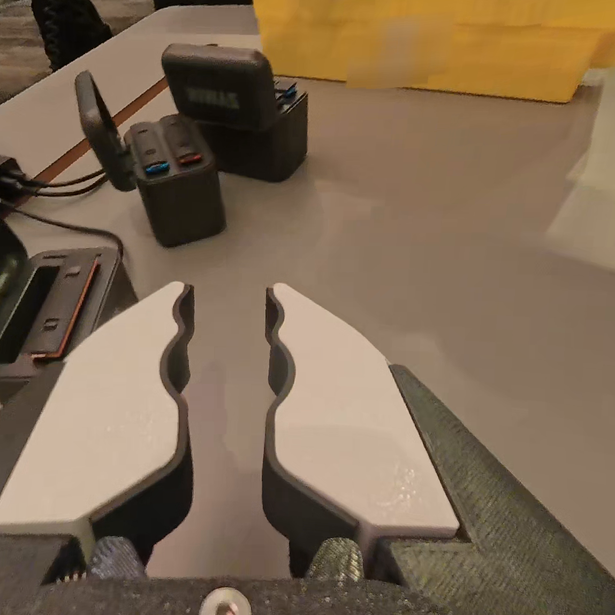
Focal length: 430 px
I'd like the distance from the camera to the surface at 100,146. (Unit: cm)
20.6 cm
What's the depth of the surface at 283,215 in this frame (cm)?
29.0 cm
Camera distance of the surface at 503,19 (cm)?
34.9 cm
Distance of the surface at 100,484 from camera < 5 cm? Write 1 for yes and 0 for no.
0
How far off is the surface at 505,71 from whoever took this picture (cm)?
37.5 cm
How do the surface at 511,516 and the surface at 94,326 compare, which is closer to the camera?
the surface at 511,516
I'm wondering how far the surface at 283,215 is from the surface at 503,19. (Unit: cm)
22.1 cm
